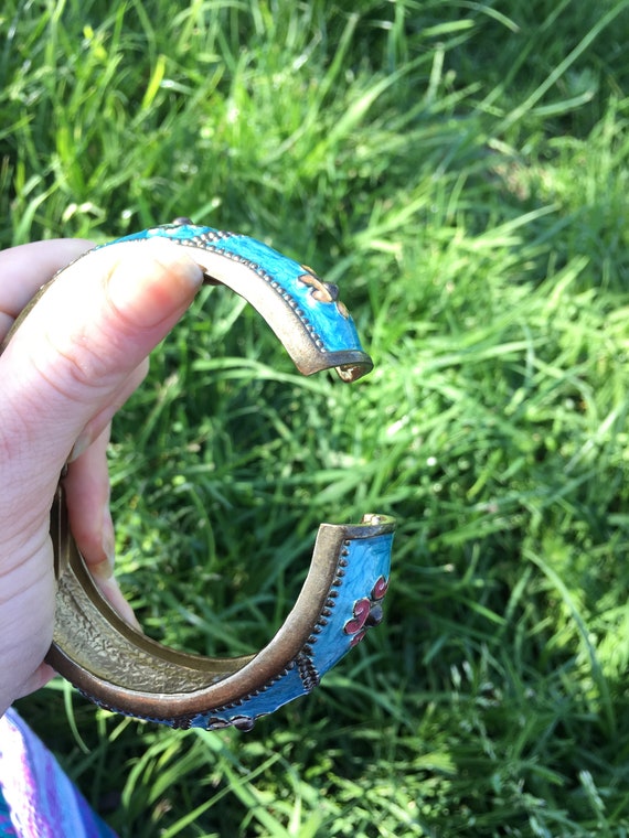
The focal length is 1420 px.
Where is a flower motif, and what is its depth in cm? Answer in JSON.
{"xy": [366, 612], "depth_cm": 18.9}
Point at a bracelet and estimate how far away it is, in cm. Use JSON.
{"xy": [334, 550], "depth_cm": 18.5}
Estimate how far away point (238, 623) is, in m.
0.247
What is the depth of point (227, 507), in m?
0.259
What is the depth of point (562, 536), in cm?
27.2
